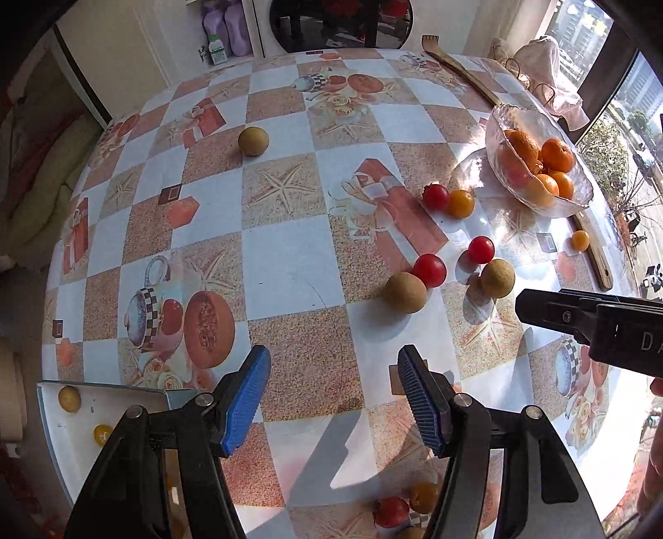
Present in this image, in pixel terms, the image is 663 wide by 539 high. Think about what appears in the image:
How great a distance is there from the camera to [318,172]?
190mm

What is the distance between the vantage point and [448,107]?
0.724ft

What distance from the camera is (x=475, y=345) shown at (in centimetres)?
14.8

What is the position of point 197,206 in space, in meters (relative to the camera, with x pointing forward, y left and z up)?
(0.185, 0.113, 0.064)

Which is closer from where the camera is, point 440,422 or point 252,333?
point 440,422

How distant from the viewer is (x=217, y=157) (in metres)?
0.201

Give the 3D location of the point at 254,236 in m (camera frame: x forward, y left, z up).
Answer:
(0.174, 0.057, 0.033)

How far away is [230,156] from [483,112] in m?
0.296

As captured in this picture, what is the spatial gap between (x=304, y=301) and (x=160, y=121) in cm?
32.0

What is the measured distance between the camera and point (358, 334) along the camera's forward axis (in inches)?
6.06

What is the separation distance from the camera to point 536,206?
161mm

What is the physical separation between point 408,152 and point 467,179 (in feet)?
0.186

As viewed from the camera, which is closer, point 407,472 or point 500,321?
point 407,472

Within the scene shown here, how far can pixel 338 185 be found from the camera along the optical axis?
0.608 feet

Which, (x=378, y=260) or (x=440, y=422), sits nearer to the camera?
(x=440, y=422)

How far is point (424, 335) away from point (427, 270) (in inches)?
1.61

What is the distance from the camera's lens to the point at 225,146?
20.5cm
